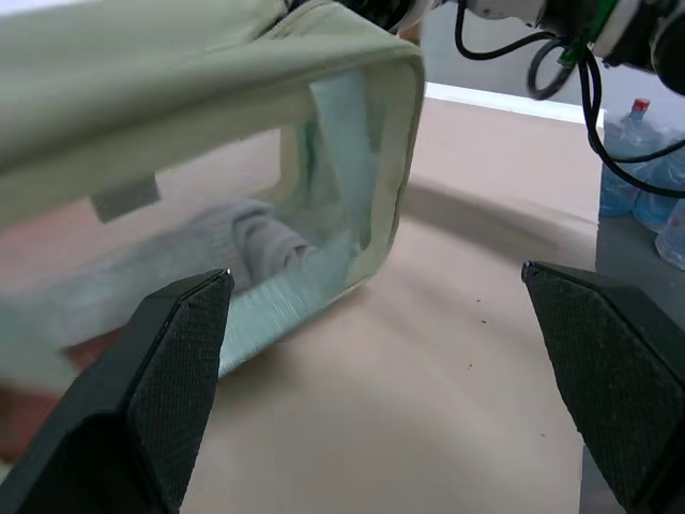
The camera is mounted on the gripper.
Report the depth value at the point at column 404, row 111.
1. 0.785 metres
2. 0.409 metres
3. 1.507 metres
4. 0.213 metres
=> 4
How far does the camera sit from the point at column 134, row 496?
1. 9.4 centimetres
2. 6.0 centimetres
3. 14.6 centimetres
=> 2
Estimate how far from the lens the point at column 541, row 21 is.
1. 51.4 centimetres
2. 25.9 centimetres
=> 2
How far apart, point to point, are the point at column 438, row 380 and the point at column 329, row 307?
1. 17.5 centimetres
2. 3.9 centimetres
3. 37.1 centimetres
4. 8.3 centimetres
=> 4
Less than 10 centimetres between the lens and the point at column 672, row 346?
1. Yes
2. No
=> 1
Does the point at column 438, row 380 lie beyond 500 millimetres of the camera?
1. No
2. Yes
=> 1
